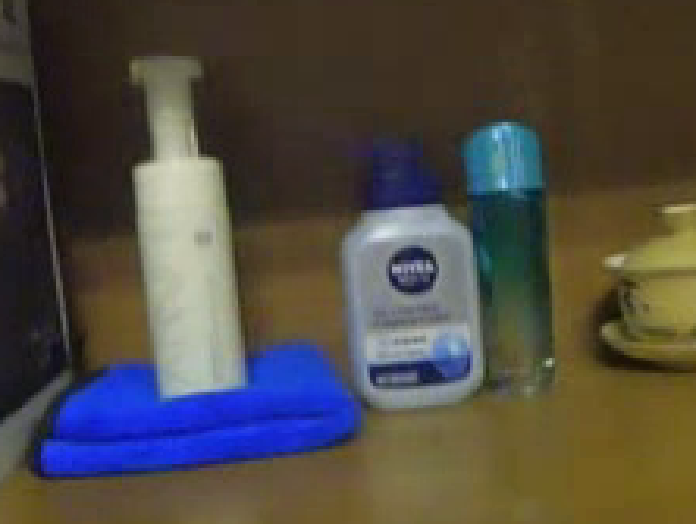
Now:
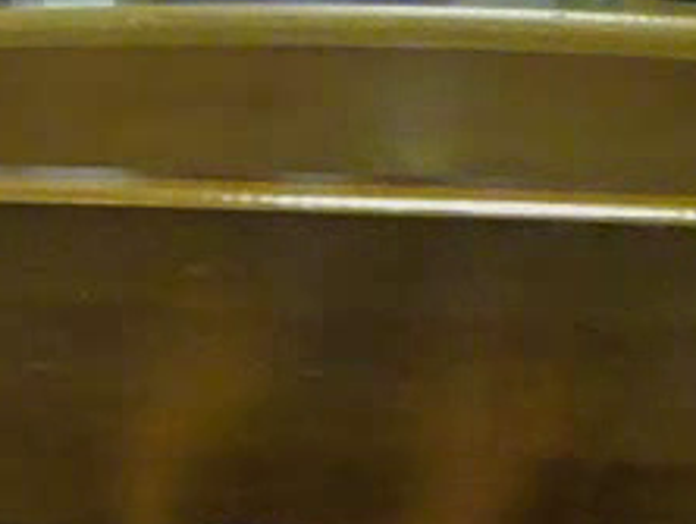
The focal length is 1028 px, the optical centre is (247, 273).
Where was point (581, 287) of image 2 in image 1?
out of view
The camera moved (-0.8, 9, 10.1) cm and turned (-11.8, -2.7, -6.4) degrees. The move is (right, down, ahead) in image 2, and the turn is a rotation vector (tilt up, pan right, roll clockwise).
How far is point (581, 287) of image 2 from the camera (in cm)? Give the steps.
Same point in image 1: out of view, so can't triangulate
Depth by eye: about 12.9 cm
